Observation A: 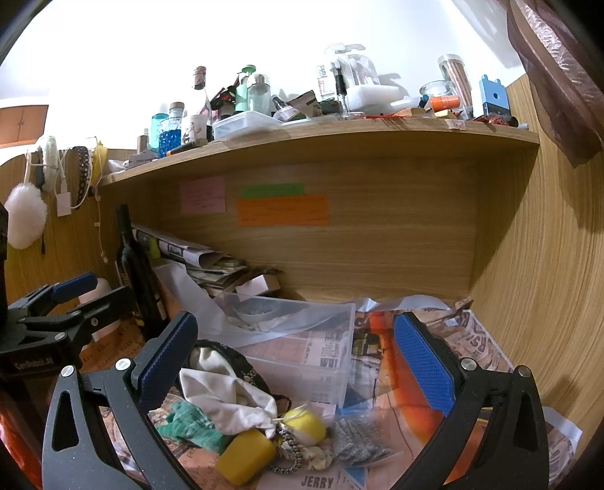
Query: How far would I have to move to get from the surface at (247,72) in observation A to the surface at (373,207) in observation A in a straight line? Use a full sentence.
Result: The surface at (373,207) in observation A lies at a distance from the surface at (247,72) in observation A of about 15.1 inches.
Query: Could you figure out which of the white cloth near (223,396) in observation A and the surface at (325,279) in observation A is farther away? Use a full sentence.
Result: Of the white cloth near (223,396) in observation A and the surface at (325,279) in observation A, the one farther from the camera is the surface at (325,279) in observation A.
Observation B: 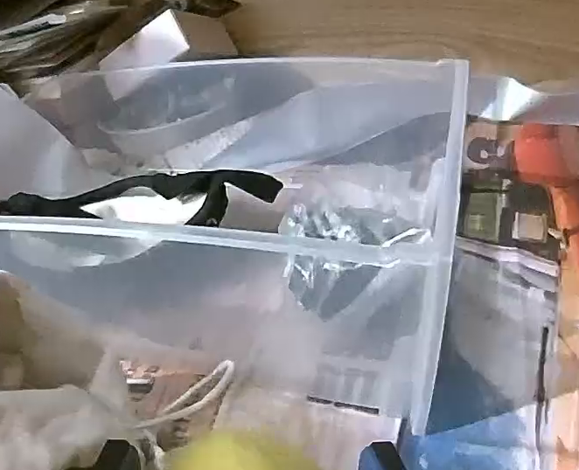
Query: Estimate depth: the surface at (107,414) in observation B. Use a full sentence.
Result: Seen from the camera, the surface at (107,414) in observation B lies at a depth of 5.8 inches.
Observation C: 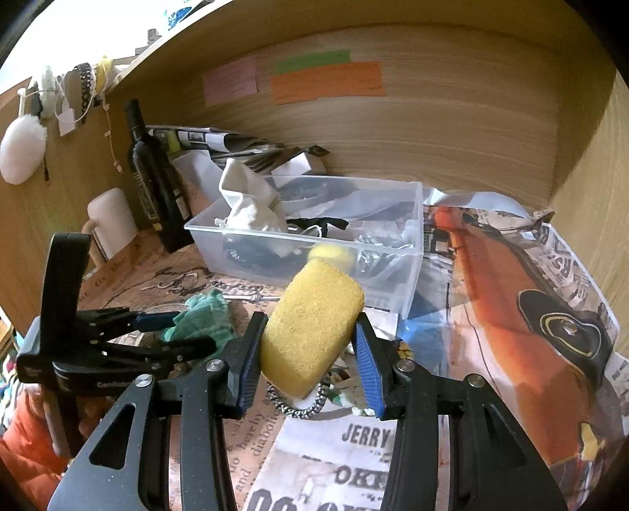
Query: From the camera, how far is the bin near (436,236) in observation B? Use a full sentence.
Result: The bin near (436,236) in observation B sits 5.4 inches from the camera.
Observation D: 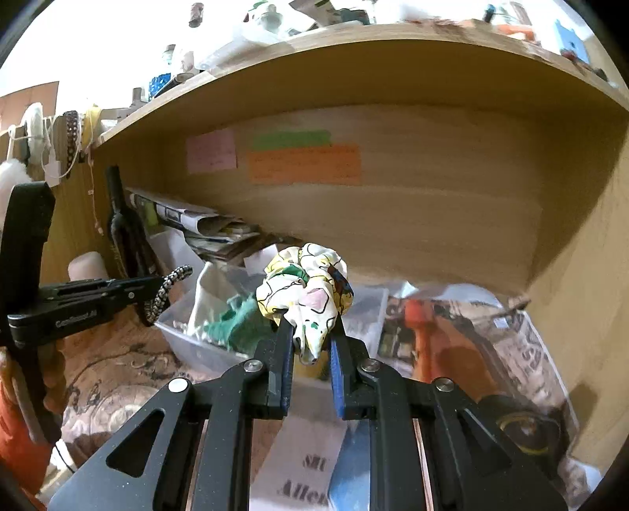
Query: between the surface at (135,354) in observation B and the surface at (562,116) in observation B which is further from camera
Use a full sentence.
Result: Between the surface at (135,354) in observation B and the surface at (562,116) in observation B, the greater distance from the camera belongs to the surface at (562,116) in observation B.
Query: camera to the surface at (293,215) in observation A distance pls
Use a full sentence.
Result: The camera is separated from the surface at (293,215) in observation A by 19.1 inches.
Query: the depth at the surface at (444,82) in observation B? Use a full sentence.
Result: The range from the camera to the surface at (444,82) in observation B is 10.3 inches.
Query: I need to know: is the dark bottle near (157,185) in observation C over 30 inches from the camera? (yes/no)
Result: No.
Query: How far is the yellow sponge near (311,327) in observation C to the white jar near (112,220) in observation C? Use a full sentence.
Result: The distance separating the yellow sponge near (311,327) in observation C and the white jar near (112,220) in observation C is roughly 16.7 inches.
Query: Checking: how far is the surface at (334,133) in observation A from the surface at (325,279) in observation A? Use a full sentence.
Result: The actual distance between the surface at (334,133) in observation A and the surface at (325,279) in observation A is close to 13.3 inches.
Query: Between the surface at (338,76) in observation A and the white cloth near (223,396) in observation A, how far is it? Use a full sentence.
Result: The direct distance between the white cloth near (223,396) in observation A and the surface at (338,76) in observation A works out to 20.3 inches.
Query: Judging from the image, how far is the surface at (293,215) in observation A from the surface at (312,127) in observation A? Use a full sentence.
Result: The distance separating the surface at (293,215) in observation A and the surface at (312,127) in observation A is roughly 10.6 inches.
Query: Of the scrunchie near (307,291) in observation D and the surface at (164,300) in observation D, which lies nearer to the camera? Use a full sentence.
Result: From the camera's viewpoint, the closer of the scrunchie near (307,291) in observation D and the surface at (164,300) in observation D is the scrunchie near (307,291) in observation D.
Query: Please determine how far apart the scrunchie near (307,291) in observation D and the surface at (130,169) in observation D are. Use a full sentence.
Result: The actual distance between the scrunchie near (307,291) in observation D and the surface at (130,169) in observation D is close to 21.0 inches.
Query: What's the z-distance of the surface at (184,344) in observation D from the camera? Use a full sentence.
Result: Seen from the camera, the surface at (184,344) in observation D lies at a depth of 9.7 inches.
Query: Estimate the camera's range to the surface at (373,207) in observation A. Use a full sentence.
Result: The range from the camera to the surface at (373,207) in observation A is 17.0 inches.
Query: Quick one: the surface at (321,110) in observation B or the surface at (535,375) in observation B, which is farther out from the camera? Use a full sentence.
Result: Seen from the camera, of the surface at (535,375) in observation B and the surface at (321,110) in observation B the further one is the surface at (321,110) in observation B.
